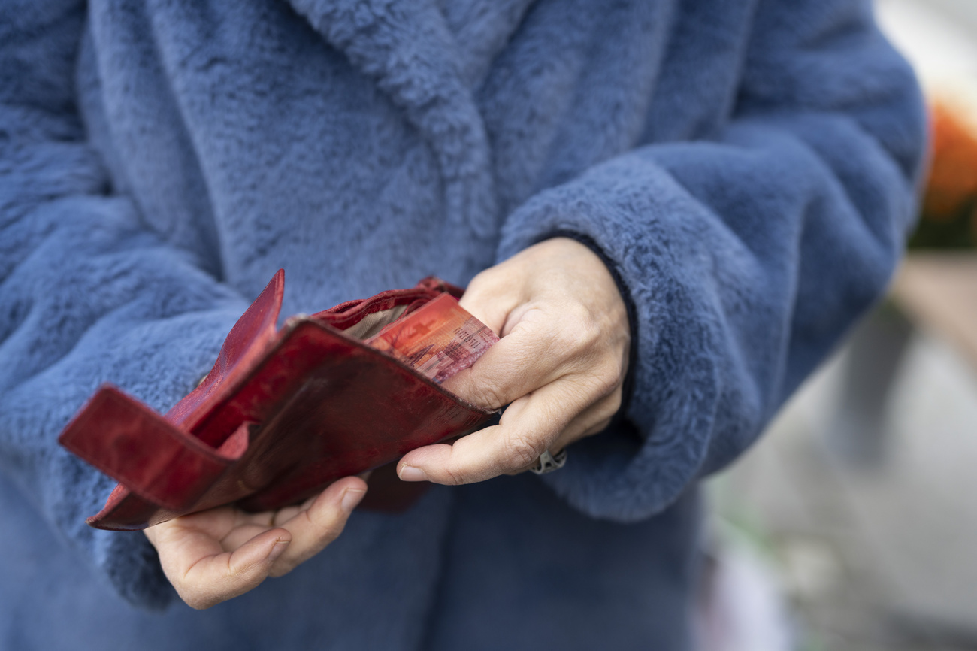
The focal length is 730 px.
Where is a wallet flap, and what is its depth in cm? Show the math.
Location: (146, 451)
Endpoints: (72, 419), (215, 478)
Size in pixels = √((215 - 72)² + (478 - 419)²) = 155 px
Actual size ≈ 5.7 cm
Depth = focal length · actual size / size in pixels = 730 · 5.7 / 155 = 26.8 cm
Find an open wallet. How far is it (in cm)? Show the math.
Location: (284, 410)
Endpoints: (100, 469), (495, 337)
Size in pixels = √((495 - 100)² + (469 - 337)²) = 416 px
Actual size ≈ 17.0 cm
Depth = focal length · actual size / size in pixels = 730 · 17.0 / 416 = 29.8 cm
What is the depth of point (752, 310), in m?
0.426
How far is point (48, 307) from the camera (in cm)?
40.6
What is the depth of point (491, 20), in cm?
41.5
